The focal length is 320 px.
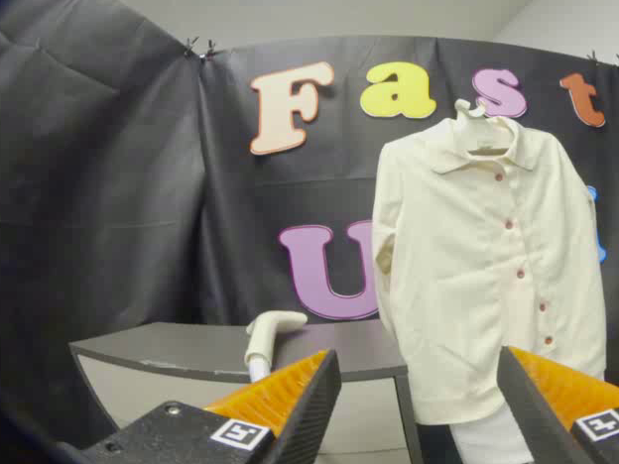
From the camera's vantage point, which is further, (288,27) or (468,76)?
(288,27)

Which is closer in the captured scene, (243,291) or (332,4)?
(243,291)

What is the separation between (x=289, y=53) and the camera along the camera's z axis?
0.927m

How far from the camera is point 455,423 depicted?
0.399 metres

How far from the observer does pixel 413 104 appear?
853 mm

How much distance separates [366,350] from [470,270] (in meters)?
0.220

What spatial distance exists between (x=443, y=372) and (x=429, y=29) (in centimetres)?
245.6

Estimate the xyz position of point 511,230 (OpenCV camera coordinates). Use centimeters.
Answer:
(32.9, 0.0, 46.2)

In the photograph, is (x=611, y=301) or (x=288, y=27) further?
(x=288, y=27)

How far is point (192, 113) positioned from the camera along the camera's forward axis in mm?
884

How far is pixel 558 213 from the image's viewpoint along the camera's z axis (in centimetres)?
45.3

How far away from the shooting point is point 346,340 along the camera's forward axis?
1.560 feet

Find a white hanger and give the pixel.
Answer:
(478,125)

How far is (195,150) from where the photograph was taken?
85.9 cm

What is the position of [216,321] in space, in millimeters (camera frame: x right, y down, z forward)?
(-264, 268, 824)

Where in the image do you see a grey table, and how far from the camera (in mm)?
[175,353], 413 mm

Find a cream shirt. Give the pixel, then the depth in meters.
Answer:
(489,264), 0.458 meters

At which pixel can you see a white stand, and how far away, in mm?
(493,453), 362 mm

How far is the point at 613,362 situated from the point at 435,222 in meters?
0.984

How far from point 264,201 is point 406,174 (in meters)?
0.466

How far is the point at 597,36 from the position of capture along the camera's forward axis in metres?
0.810
